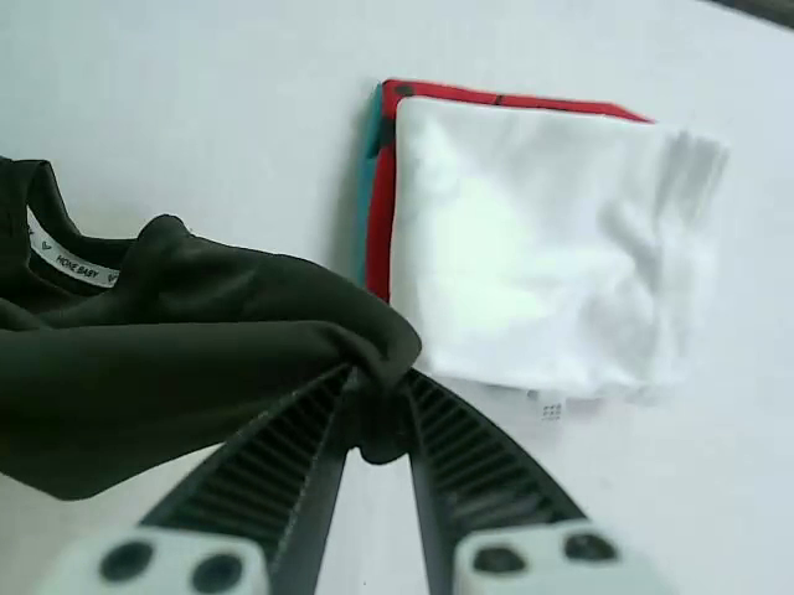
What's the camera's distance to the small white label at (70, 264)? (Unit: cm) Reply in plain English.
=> Relative to the camera, the small white label at (70, 264) sits at a depth of 23.3 cm.
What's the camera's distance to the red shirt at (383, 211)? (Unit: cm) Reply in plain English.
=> Relative to the camera, the red shirt at (383, 211) sits at a depth of 26.6 cm.
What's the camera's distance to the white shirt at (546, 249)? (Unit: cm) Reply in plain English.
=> Relative to the camera, the white shirt at (546, 249) sits at a depth of 25.7 cm.
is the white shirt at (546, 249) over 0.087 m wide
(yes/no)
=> yes
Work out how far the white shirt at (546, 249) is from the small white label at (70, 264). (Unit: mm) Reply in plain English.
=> Taking depth into account, the white shirt at (546, 249) and the small white label at (70, 264) are 205 mm apart.
